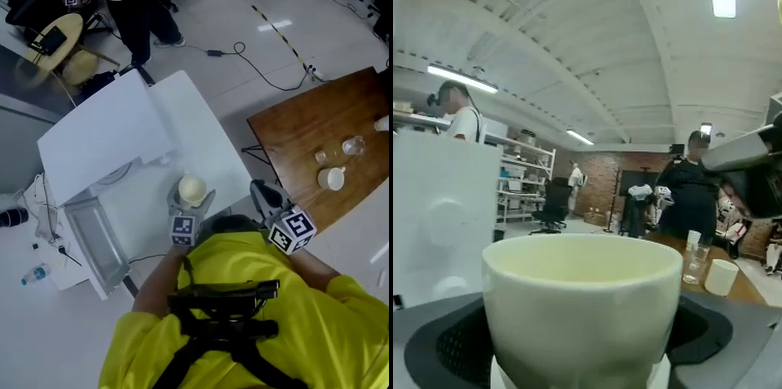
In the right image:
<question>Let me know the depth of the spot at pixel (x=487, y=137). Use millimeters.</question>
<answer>Looks like 2839 mm.</answer>
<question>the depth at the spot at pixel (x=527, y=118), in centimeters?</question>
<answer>390.3 cm or so.</answer>
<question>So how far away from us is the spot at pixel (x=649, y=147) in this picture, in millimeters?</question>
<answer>4717 mm.</answer>
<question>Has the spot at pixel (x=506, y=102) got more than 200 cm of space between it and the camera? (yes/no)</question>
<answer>Yes</answer>
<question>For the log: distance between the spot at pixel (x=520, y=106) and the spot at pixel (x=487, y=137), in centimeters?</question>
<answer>Straight line: 116.7 cm.</answer>
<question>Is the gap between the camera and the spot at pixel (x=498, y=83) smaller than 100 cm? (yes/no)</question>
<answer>No</answer>
